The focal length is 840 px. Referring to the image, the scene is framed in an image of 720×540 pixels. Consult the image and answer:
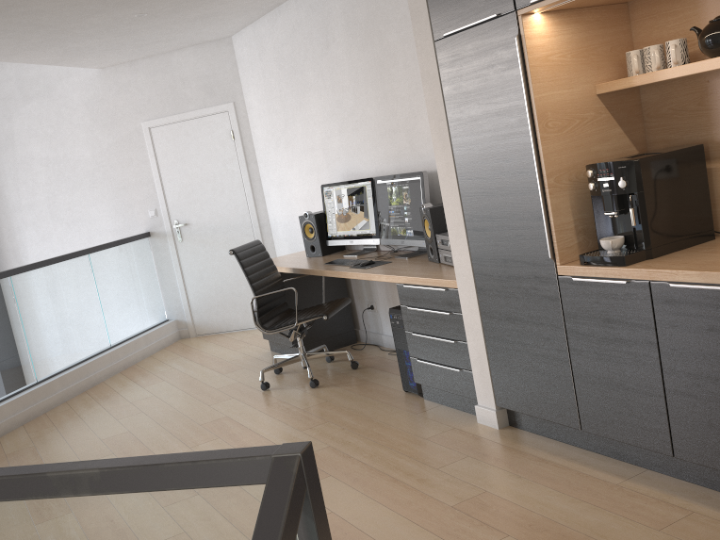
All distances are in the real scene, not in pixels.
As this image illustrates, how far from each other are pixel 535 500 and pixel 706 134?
1636 mm

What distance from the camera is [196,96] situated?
7779mm

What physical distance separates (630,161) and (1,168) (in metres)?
7.12

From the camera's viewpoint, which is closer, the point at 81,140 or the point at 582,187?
the point at 582,187

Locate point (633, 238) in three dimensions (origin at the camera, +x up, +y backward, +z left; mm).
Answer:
(122, -3279, -1076)

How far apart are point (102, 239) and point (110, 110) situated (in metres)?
1.28

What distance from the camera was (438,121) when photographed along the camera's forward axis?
399cm

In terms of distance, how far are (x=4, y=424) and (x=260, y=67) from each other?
3.51 metres

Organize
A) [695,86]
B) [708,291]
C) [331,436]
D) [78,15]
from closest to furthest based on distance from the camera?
1. [708,291]
2. [695,86]
3. [331,436]
4. [78,15]

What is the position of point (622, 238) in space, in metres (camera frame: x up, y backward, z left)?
(0.12, -3.28, -1.03)

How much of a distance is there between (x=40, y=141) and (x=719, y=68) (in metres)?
6.98

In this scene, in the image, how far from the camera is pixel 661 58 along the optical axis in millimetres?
3337

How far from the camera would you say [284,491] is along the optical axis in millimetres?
1306

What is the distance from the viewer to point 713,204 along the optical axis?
11.3ft

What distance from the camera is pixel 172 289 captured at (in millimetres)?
8225

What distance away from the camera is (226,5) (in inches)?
243

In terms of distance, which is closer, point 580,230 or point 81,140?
point 580,230

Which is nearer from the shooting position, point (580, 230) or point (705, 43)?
point (705, 43)

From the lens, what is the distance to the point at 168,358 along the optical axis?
745cm

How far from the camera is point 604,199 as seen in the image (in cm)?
332

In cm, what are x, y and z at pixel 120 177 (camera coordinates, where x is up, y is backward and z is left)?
(90, -816, 233)

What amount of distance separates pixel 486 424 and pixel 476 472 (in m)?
0.58

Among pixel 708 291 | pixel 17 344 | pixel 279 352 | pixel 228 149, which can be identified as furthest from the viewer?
pixel 228 149
